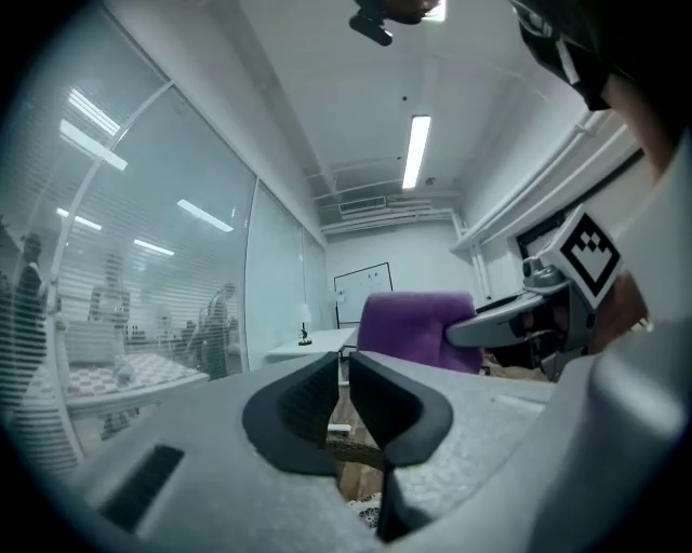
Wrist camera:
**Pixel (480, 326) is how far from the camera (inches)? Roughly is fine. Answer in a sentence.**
Relative to the camera, pixel (480, 326) sits at a depth of 5 inches.

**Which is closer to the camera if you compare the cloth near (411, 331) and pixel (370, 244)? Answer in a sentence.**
Between the cloth near (411, 331) and pixel (370, 244), the one more in the foreground is the cloth near (411, 331).

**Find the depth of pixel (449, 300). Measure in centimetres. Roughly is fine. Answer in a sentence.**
The distance between the lens and pixel (449, 300) is 16 centimetres.

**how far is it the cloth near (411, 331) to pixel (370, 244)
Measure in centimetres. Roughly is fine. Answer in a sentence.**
Pixel (370, 244) lies at a distance from the cloth near (411, 331) of about 337 centimetres.

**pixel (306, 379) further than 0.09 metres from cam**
no

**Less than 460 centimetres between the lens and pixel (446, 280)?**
yes

